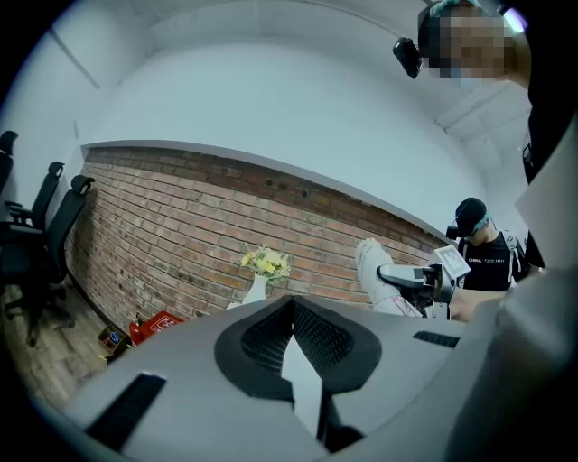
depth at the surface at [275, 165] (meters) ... 0.58
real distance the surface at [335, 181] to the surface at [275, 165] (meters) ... 0.28
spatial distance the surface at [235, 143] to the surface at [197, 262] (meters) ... 0.59
